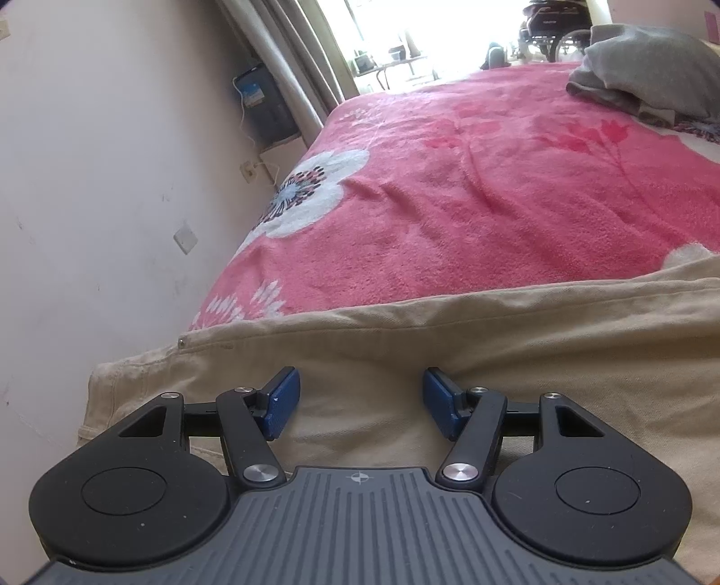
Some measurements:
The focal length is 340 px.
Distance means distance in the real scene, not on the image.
### How far would I have to move to get from the spot at (482, 253) to the spot at (126, 137) in a straight line? Roughly is fine. Write numbers in words.
One hundred sixteen centimetres.

### what depth is the spot at (482, 471) at
Roughly is fine. Write numbers in words.
Six centimetres.

### i need the depth for the spot at (150, 485)
Roughly is fine. Write numbers in words.
Five centimetres.

### What's the range from the camera to the spot at (482, 253)? Roughly is fine. Write numbers in words.
Twenty centimetres.

### What's the depth to the spot at (431, 331)? Roughly is fine. Write numbers in words.
Fourteen centimetres.

### At what distance from the camera does the spot at (499, 98) appear? Roughly is fine. Write numbers in words.
Forty-four centimetres.

### Which is farther out, the spot at (126, 137) or the spot at (227, 351)?
The spot at (126, 137).

